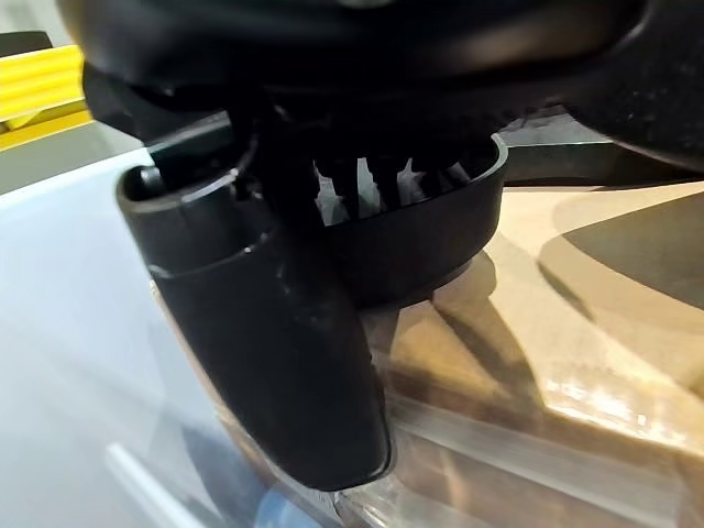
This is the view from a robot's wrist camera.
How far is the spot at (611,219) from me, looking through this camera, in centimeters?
roughly 12.7 centimeters
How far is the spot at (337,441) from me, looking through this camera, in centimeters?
roughly 7.6 centimeters
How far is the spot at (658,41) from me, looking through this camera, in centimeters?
roughly 4.5 centimeters
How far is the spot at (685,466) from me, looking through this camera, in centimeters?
roughly 6.9 centimeters
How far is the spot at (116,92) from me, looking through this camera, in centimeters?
roughly 5.0 centimeters
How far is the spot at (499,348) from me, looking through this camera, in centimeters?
roughly 8.6 centimeters
